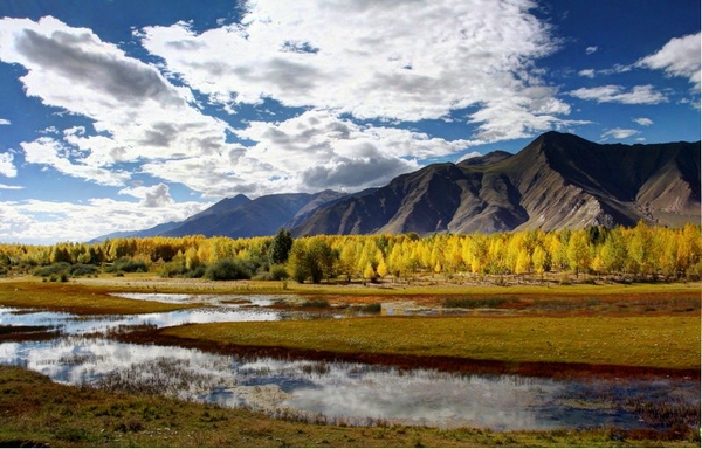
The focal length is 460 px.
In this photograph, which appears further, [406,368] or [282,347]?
[282,347]

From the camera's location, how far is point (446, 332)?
5591 centimetres

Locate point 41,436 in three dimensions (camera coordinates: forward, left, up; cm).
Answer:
(2125, 1415, -971)

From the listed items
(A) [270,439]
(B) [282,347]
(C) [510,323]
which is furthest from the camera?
(C) [510,323]

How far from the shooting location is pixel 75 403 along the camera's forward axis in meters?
29.1

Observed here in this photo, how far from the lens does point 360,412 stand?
2970cm

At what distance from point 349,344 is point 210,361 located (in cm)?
1472

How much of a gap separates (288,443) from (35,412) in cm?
1643

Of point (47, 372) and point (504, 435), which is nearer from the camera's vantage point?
point (504, 435)

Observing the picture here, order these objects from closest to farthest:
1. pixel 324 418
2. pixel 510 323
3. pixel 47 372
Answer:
pixel 324 418, pixel 47 372, pixel 510 323

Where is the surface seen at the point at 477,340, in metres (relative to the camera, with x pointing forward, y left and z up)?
(50.56, -13.81, -12.66)

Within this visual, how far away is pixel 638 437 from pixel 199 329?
51.3 metres

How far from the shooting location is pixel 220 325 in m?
64.2

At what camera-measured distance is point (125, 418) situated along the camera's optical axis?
26.0m

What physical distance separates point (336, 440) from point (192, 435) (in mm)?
7031

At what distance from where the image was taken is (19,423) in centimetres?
2411

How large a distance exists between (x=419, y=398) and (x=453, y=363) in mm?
11111

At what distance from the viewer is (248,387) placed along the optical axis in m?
35.4

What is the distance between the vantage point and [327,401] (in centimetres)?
3206

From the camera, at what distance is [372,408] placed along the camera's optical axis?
1198 inches

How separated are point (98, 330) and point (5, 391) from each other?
3390 centimetres

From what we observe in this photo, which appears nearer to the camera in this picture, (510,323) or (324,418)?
(324,418)

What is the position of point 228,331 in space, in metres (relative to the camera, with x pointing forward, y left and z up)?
(59.25, 15.59, -13.65)
